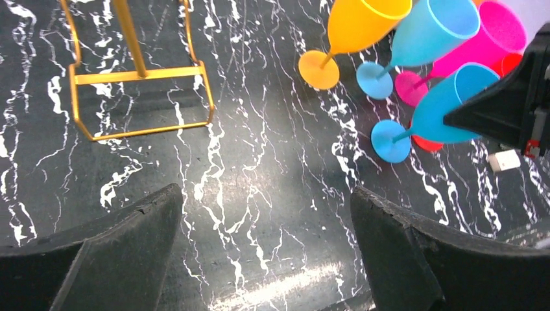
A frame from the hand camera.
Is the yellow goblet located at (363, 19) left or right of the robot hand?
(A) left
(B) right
B
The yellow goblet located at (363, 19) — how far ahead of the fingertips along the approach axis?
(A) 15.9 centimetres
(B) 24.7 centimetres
B
